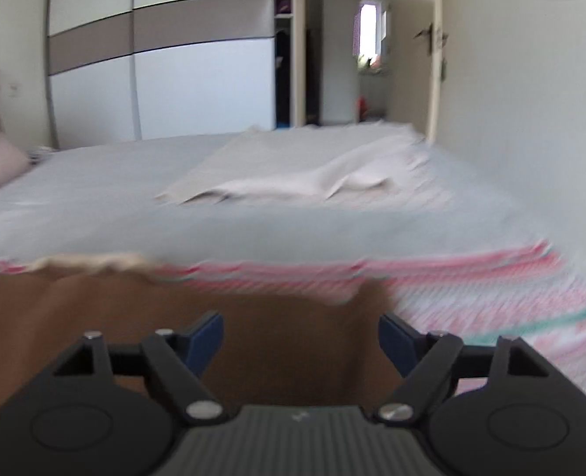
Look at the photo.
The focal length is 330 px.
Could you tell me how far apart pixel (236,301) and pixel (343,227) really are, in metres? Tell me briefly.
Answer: Just about 0.259 m.
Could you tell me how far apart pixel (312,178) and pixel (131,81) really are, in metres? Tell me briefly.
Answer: Just about 1.675 m.
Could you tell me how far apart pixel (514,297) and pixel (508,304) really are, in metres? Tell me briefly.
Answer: Just about 0.019 m.
